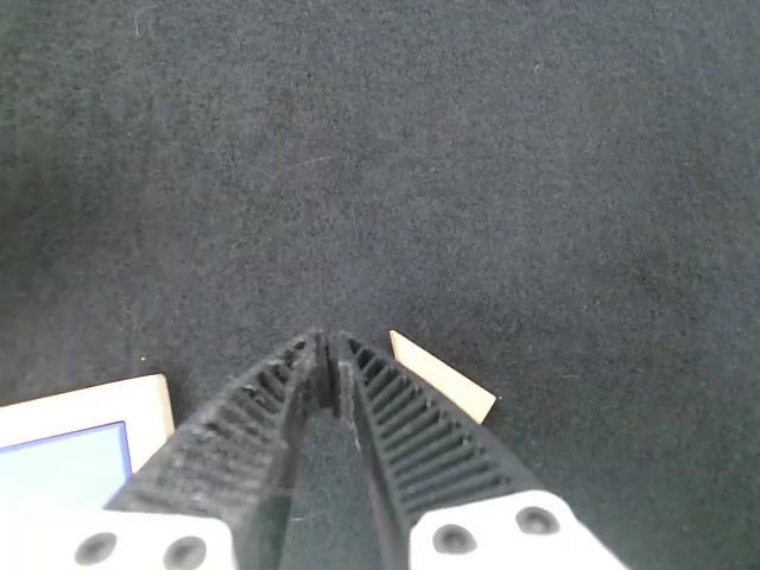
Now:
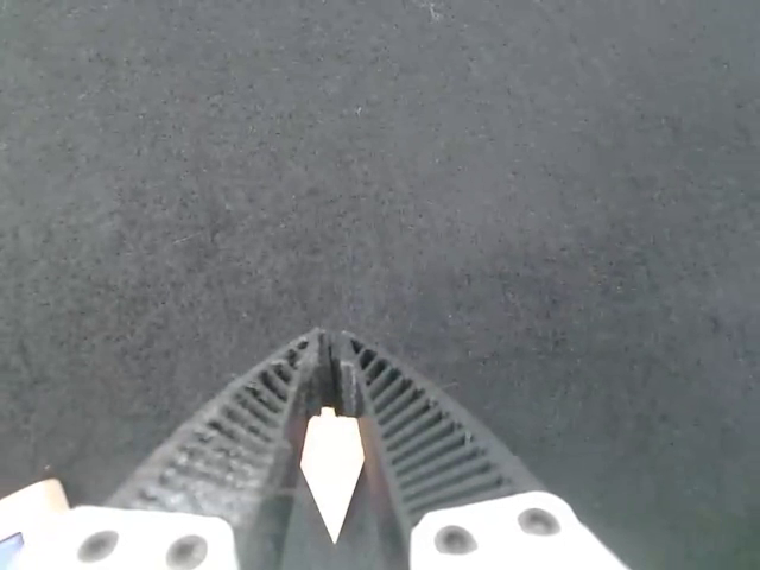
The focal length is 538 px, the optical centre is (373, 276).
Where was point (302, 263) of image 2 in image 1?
[444, 213]
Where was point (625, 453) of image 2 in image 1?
[725, 483]
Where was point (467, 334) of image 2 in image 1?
[597, 329]
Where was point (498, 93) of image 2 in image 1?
[683, 88]
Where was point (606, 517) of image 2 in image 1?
[692, 540]
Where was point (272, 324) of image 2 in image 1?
[401, 269]
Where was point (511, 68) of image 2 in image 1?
[701, 65]
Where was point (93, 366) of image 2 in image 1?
[208, 265]
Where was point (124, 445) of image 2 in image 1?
[226, 354]
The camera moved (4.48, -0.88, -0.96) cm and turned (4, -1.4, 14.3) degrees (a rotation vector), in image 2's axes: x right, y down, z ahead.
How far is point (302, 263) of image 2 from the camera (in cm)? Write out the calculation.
Same point in image 1: (444, 213)
Lens distortion: small
Corrected for the turn = (444, 213) rotated by (-4, 1.4, -14.3) degrees = (444, 233)
Parallax in x = 444 - 302 = 142 px
Pixels from centre = 444 - 373 = 71 px
Depth = (focal length * move right - pixels from centre * move ahead) / parallax = (538 * 4.48 - 71 * (-0.96)) / 142 = (2410.24 - (-68.16)) / 142 = 2478.4 / 142 = 17.5 cm
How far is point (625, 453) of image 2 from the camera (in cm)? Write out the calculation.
Same point in image 1: (725, 483)
Lens distortion: small
Corrected for the turn = (725, 483) rotated by (-4, 1.4, -14.3) degrees = (800, 431)
Parallax in x = 800 - 625 = 175 px
Pixels from centre = 800 - 373 = 427 px
Depth = (focal length * move right - pixels from centre * move ahead) / parallax = (538 * 4.48 - 427 * (-0.96)) / 175 = (2410.24 - (-409.92)) / 175 = 2820.16 / 175 = 16.1 cm
